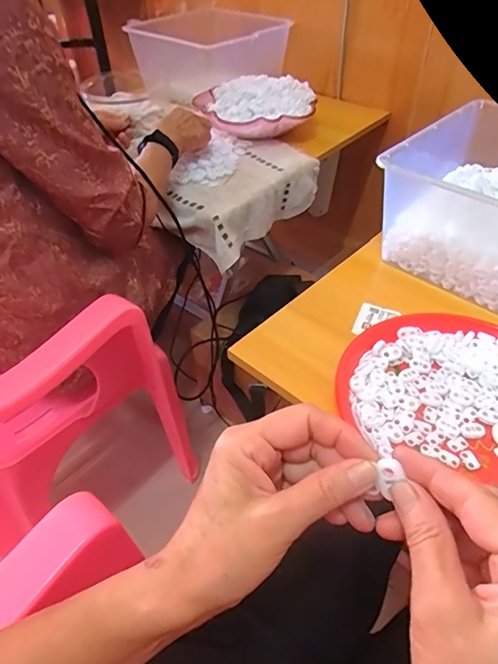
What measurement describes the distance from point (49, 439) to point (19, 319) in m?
0.19

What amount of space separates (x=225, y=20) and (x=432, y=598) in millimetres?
1171

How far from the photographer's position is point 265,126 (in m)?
0.83

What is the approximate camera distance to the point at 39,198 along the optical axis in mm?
525

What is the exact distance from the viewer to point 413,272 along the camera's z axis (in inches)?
23.54

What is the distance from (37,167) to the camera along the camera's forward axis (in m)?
0.48

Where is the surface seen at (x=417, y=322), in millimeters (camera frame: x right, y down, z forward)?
(188, -11, 512)

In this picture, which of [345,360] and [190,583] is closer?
[190,583]

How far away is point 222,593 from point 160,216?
0.61 meters

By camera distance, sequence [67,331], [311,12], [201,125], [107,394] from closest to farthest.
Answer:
1. [67,331]
2. [107,394]
3. [201,125]
4. [311,12]

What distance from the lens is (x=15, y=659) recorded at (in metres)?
0.25

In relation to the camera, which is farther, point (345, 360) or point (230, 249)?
point (230, 249)

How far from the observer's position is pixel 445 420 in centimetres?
44.0

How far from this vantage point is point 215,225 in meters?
0.71

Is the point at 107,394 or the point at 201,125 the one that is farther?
the point at 201,125

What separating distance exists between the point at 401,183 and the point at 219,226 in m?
0.28

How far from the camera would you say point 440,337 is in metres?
0.50

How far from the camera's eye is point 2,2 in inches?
16.01

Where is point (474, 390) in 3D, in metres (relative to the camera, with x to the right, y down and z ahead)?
(0.226, 0.059, 0.459)

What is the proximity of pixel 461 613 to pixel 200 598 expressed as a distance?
116 mm

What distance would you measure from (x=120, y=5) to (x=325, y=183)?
69.0cm

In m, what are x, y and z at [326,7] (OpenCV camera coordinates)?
(0.154, -0.646, 0.912)

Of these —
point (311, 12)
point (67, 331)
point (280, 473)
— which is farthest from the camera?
point (311, 12)
